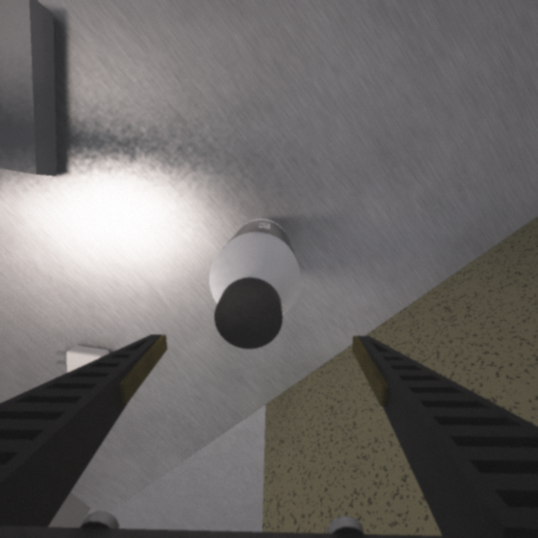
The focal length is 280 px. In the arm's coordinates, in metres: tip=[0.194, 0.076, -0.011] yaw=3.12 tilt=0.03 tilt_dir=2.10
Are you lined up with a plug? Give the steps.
Plug: at (80, 356)
Where the gripper would land: (259, 341)
Offset right in the picture ≈ -0.207 m
Offset up in the picture ≈ -0.107 m
Picture right, in the arm's axes = (cos(yaw), sin(yaw)) = (cos(3.12), sin(3.12)) = (-1.000, 0.022)
Picture up, in the arm's axes = (-sin(yaw), cos(yaw)) = (-0.022, -1.000)
Move = offset right · picture right + offset up · picture up = -0.207 · (-1.000, 0.022) + (-0.107) · (-0.022, -1.000) = (0.209, 0.102) m
Goal = tip + move = (0.194, 0.076) + (0.209, 0.102) = (0.403, 0.178) m
Distance to move = √(0.209² + 0.102²) = 0.233 m
Lined up (within 0.02 m)? 0.233 ≥ 0.02, so no
